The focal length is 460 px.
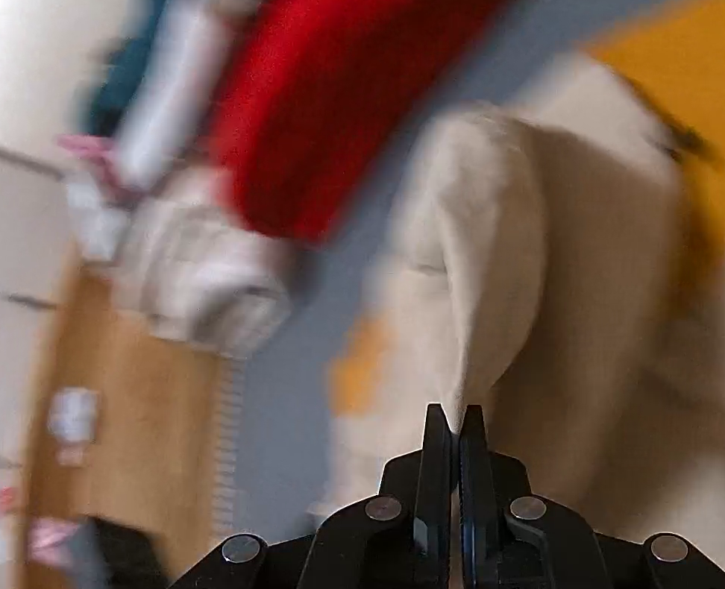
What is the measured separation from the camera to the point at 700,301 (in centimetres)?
17.6

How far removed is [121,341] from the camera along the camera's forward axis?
1.174 m

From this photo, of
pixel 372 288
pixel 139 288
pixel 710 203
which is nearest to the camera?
pixel 710 203

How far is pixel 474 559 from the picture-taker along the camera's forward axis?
6.9 centimetres

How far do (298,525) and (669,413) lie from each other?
57.9 cm

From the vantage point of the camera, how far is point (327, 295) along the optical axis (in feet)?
2.461

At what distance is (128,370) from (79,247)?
405mm

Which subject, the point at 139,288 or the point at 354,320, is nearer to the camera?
the point at 354,320

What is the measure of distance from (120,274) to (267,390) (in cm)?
47.2

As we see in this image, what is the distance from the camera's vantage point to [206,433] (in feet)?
3.890

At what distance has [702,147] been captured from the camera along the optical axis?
187mm

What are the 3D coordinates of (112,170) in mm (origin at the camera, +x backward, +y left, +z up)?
(-889, 568, 267)

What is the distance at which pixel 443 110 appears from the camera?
0.551 metres

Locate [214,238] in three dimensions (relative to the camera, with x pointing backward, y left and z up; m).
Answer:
(-0.872, 0.295, 0.108)

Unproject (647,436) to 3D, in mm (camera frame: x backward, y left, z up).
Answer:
(-183, -135, -70)

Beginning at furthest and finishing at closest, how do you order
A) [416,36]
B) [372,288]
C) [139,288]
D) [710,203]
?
[139,288] → [372,288] → [416,36] → [710,203]

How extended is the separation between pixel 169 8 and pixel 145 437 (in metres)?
1.012

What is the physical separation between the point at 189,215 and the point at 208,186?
0.243 feet

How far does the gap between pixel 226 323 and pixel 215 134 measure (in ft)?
1.495

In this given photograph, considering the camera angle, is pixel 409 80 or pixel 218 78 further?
pixel 218 78

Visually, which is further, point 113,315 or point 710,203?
point 113,315

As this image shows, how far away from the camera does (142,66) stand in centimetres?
75.5

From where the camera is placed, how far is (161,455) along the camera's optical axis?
3.635ft
